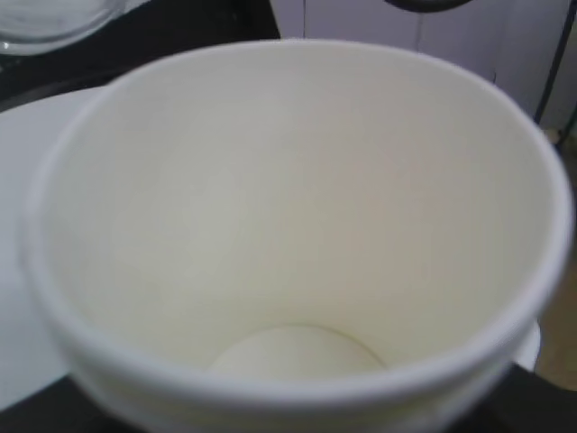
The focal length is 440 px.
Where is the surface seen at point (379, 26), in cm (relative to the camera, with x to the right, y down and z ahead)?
(30.2, -58.4, 148.8)

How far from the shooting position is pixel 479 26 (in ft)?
4.960

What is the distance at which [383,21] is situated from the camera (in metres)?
1.476

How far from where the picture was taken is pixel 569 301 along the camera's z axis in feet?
3.857

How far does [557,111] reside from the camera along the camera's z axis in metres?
1.600

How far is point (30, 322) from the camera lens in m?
0.256

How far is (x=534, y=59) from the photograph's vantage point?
1571mm

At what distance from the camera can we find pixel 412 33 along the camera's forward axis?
59.69 inches

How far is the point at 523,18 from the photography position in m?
1.461

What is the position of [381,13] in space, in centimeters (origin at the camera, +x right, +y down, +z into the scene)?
(30.5, -61.5, 146.2)

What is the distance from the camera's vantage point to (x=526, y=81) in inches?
64.68
